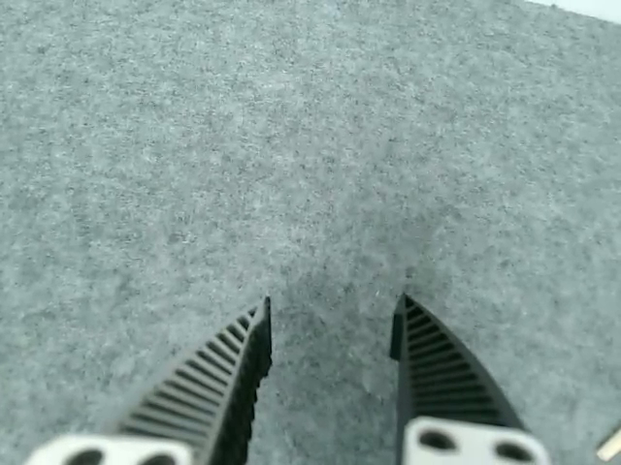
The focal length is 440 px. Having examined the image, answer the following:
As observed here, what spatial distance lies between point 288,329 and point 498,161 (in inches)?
4.78

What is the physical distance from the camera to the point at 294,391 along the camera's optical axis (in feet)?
0.553

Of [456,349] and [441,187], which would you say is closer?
[456,349]

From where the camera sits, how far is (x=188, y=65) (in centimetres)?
20.7

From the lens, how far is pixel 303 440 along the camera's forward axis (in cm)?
16.4

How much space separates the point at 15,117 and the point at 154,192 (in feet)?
0.221

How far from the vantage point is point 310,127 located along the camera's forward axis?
20.3cm

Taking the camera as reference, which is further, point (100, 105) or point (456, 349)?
point (100, 105)

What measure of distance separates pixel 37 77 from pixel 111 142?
0.044 metres

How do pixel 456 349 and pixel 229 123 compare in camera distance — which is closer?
pixel 456 349

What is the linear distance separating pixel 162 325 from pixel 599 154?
21.0cm

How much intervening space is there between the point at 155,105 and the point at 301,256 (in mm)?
97

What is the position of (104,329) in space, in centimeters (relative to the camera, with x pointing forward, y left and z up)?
(17.3, 7.7, -4.0)

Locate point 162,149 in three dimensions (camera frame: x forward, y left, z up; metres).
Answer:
(0.196, 0.062, 0.035)

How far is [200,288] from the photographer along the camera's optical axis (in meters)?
0.180

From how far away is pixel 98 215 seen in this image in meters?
0.181

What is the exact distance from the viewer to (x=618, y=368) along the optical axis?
179mm

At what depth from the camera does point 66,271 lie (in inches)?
6.99

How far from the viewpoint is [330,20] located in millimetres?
221

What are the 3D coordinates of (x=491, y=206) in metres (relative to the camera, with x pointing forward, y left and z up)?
(0.195, -0.084, 0.009)

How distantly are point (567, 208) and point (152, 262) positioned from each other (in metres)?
0.181
